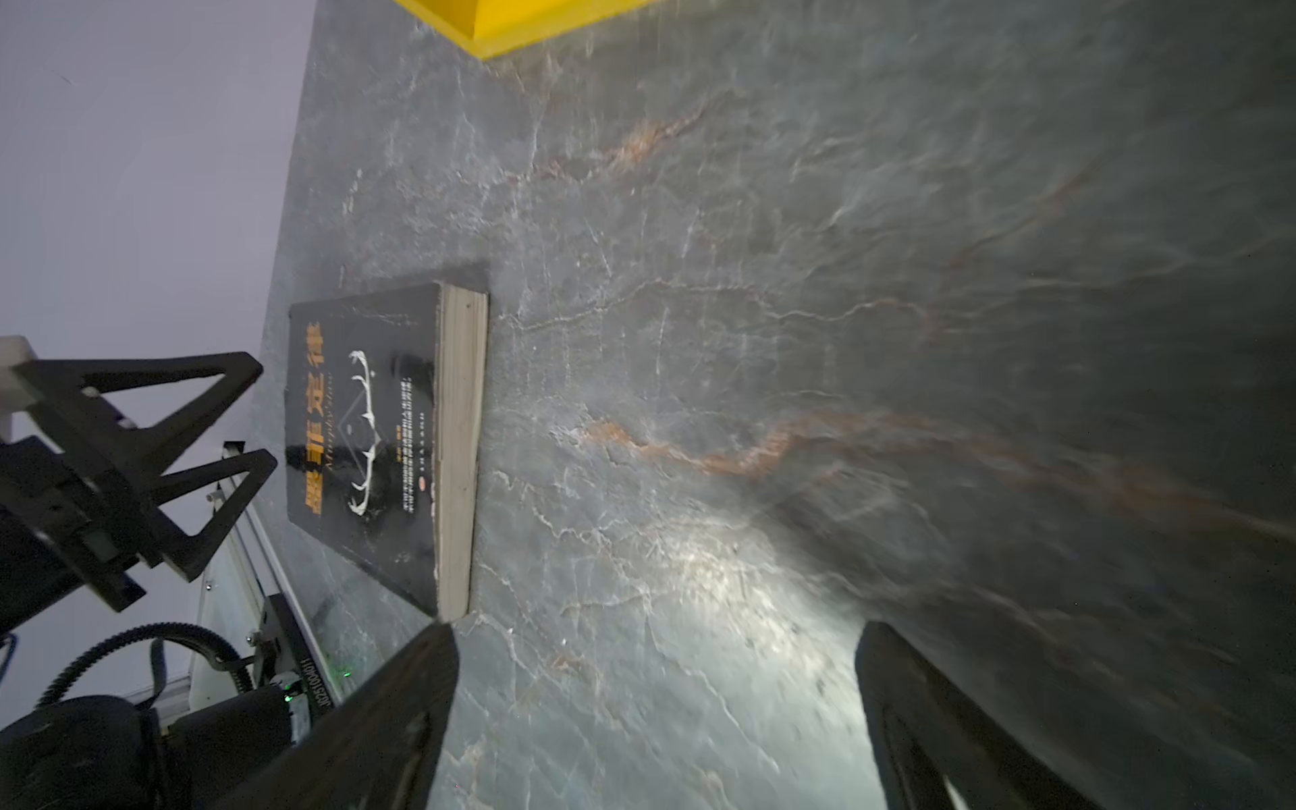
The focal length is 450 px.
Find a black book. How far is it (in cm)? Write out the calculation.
Position in the image: (385, 352)
Endpoints: (373, 575), (390, 291)
Size in the image = sqrt((390 - 373)^2 + (575 - 291)^2) = 285 px
Physical size ≈ 14.5 cm
Depth = focal length * physical size / size in the image = 450 * 14.5 / 285 = 22.9 cm
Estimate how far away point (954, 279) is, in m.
0.107
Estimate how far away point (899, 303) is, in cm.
11.4
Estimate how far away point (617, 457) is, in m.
0.166
